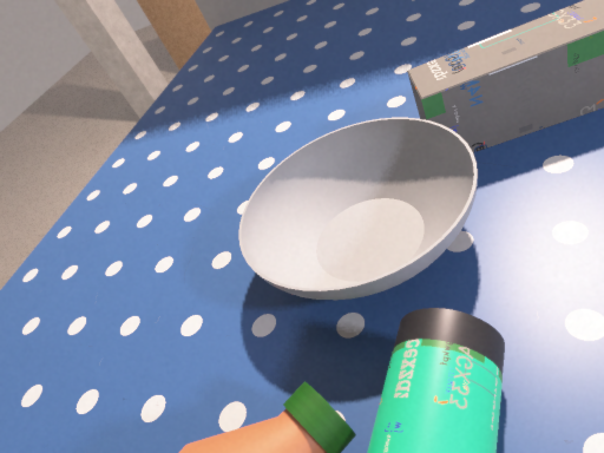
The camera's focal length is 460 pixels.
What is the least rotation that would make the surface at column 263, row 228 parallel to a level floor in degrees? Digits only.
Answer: 55
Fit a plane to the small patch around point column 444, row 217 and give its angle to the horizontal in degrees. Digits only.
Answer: 38
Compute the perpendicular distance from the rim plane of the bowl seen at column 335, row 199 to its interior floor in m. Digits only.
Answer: 0.040
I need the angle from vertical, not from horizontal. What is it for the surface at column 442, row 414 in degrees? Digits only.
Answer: 70
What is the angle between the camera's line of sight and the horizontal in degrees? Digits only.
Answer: 38
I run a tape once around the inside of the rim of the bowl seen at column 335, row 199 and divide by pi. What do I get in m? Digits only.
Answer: 0.141
